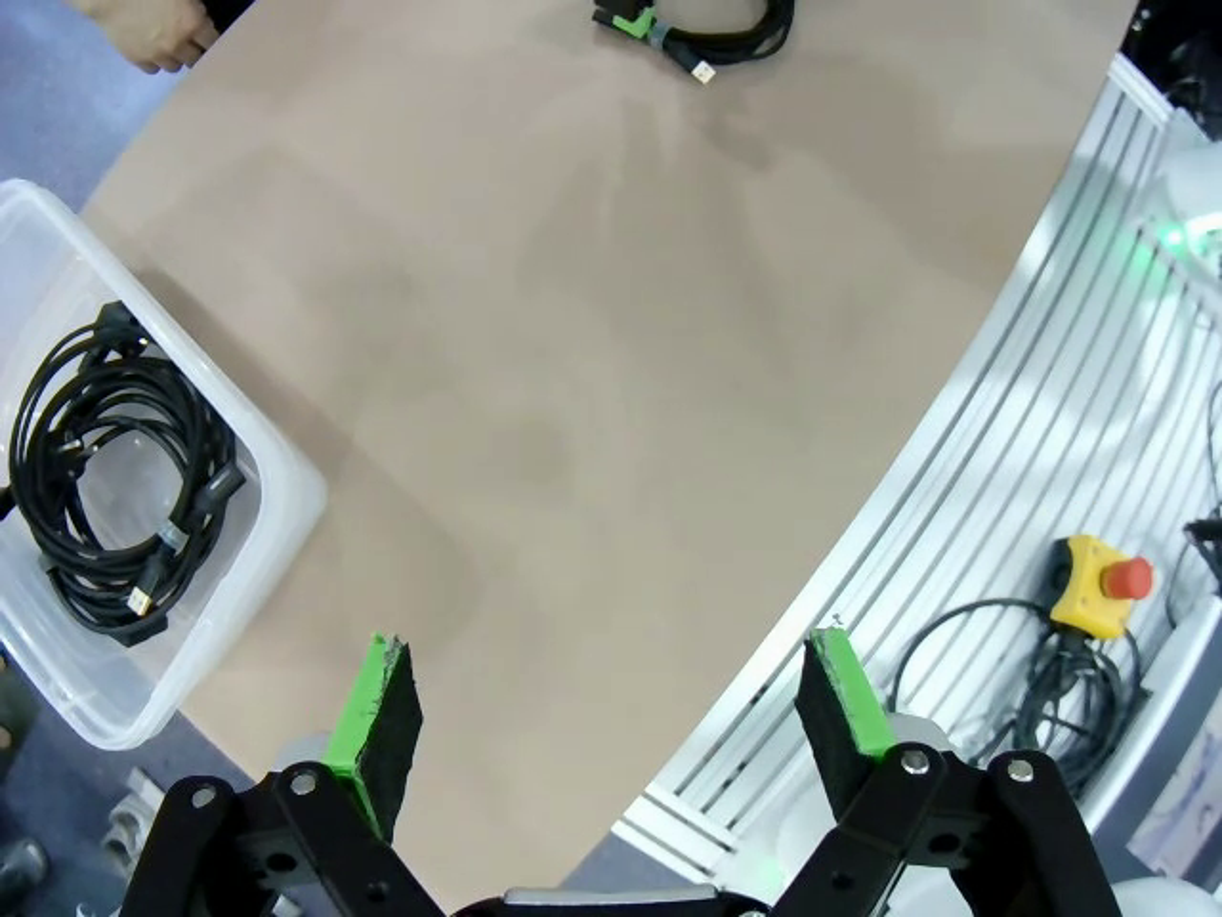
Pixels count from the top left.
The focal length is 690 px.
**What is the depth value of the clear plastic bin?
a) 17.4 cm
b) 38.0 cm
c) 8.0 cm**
b

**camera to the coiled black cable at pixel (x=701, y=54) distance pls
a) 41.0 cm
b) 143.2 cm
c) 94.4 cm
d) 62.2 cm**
a

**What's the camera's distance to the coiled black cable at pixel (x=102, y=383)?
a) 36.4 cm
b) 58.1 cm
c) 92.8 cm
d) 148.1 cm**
a

